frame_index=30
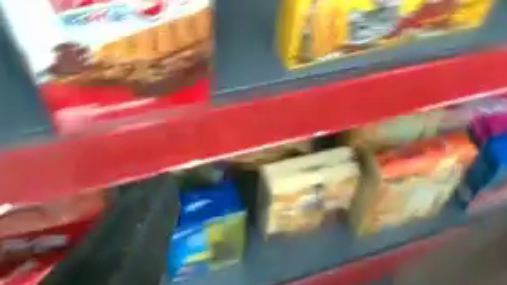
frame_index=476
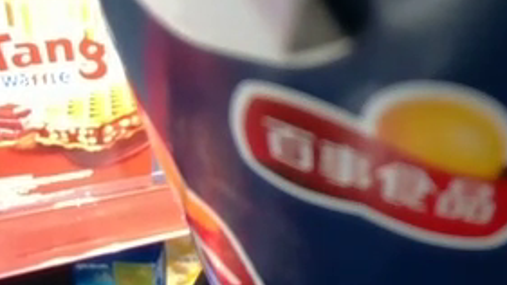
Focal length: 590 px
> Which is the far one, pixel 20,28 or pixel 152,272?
Pixel 152,272 is the more distant one.
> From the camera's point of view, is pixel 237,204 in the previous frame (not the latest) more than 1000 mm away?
no
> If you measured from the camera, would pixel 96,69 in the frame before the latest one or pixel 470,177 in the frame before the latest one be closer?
That would be pixel 96,69 in the frame before the latest one.
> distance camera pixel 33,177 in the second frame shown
Somewhere near 379 mm.
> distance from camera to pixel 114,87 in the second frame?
The depth is 367 mm.
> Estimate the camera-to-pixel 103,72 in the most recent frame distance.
Around 359 mm.
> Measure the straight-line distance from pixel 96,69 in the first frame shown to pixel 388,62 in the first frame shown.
It's about 216 mm.
